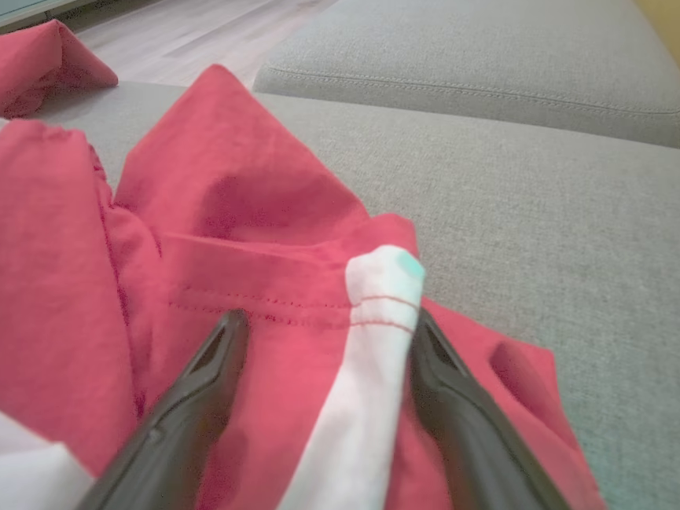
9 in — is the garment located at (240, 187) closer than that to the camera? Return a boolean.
true

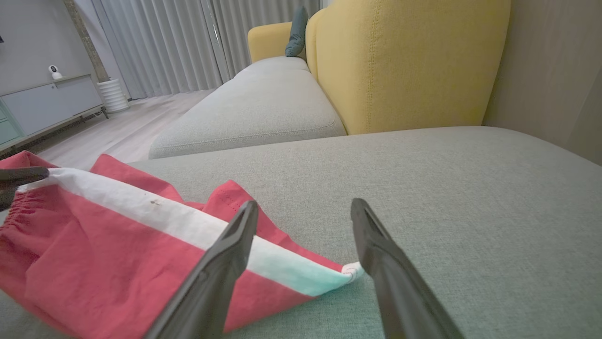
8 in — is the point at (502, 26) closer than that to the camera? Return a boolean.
false

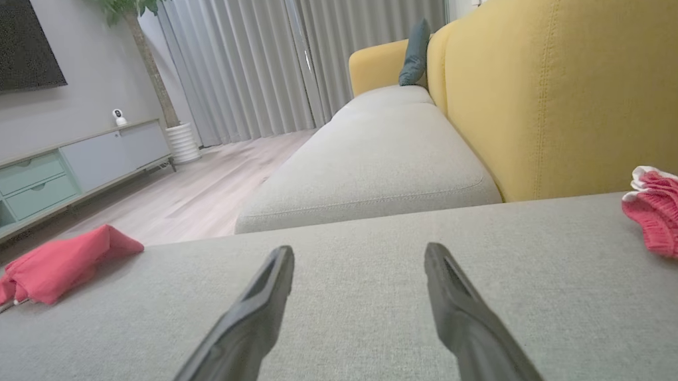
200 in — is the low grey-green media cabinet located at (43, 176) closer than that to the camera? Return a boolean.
true

